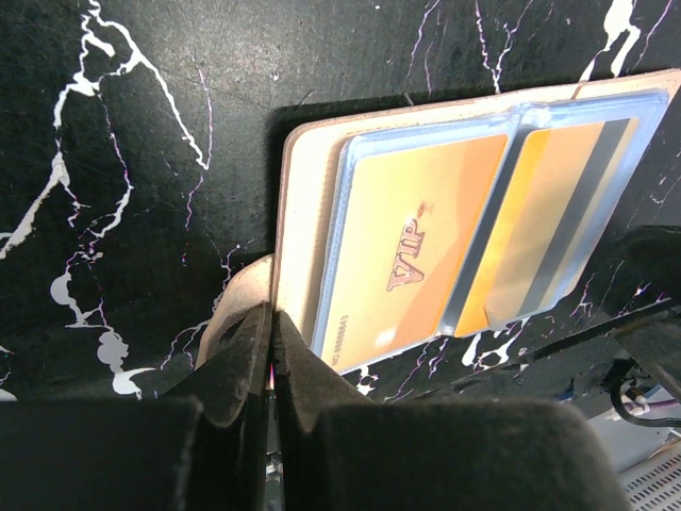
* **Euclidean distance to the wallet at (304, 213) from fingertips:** 4 cm
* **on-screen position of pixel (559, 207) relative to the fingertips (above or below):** above
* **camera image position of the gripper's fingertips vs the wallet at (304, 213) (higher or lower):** lower
